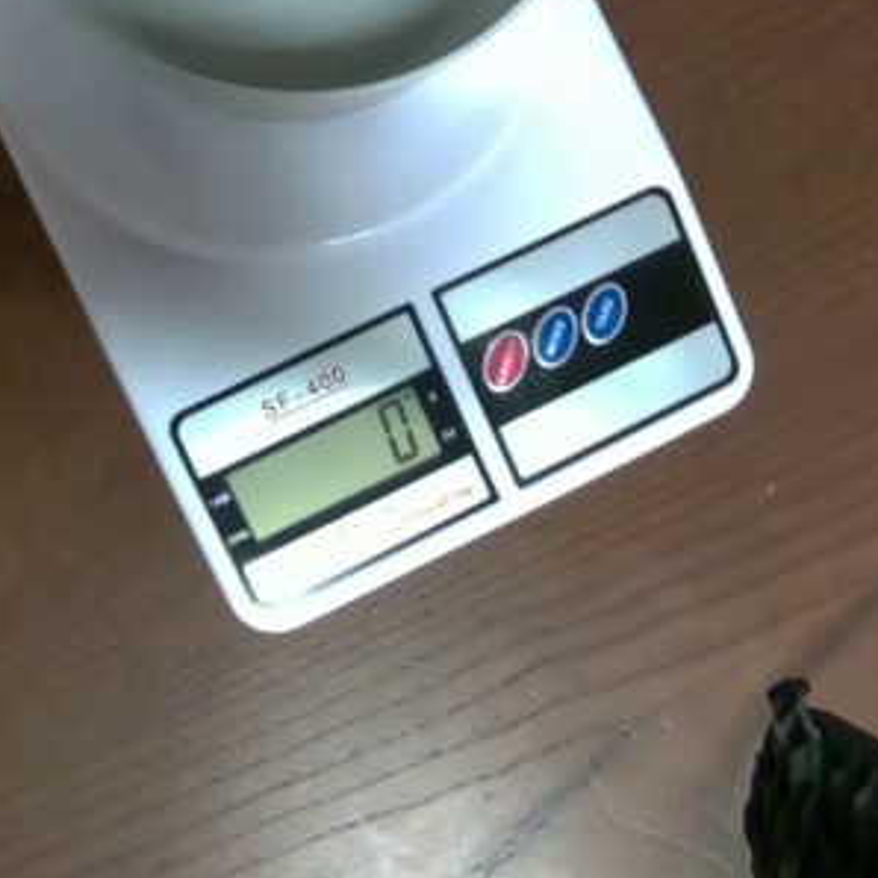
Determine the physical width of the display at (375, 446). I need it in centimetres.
The estimated width of the display at (375, 446) is 1.8 cm.
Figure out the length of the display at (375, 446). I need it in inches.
The span of the display at (375, 446) along its longest direction is 2.0 in.
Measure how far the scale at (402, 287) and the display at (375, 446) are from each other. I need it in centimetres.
The actual distance between the scale at (402, 287) and the display at (375, 446) is close to 4.0 cm.
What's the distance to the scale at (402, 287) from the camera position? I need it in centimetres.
In camera coordinates, the scale at (402, 287) has a depth of 23.9 cm.
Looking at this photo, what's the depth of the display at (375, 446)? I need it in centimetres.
In this image, the depth of the display at (375, 446) is roughly 24.1 cm.
